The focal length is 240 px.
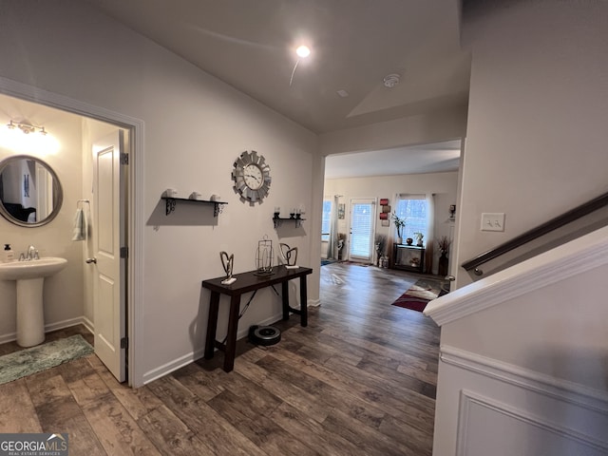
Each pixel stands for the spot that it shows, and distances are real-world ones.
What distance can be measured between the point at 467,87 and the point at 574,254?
226 cm

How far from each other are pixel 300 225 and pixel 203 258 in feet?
5.17

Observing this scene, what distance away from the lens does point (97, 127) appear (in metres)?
2.35

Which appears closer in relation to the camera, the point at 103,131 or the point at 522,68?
the point at 522,68

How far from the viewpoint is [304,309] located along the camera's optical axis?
311 centimetres

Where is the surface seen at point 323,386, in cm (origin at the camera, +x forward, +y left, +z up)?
(203, -16, -133)

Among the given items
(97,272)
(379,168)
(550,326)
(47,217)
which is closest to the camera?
(550,326)

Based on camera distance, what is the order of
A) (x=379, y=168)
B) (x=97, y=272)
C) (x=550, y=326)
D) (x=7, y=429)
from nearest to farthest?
(x=550, y=326)
(x=7, y=429)
(x=97, y=272)
(x=379, y=168)

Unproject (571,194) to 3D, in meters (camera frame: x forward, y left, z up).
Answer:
(1.54, -1.70, 0.21)

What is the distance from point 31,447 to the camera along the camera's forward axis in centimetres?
143

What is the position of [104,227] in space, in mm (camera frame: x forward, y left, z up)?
(2133, 1761, 4)

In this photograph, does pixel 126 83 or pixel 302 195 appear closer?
pixel 126 83

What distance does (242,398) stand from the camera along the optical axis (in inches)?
73.0

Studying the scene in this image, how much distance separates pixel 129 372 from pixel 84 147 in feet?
8.57

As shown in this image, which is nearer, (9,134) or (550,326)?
(550,326)

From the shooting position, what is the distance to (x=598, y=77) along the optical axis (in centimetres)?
146

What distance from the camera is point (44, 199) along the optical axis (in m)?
2.66

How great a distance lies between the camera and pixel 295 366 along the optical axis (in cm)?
229

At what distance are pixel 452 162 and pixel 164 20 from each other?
5.59 metres

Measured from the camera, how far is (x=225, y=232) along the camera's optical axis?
2529mm

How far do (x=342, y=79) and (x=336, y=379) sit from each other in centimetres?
277

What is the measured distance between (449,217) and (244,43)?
6.23 metres

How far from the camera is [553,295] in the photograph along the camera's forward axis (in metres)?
0.74
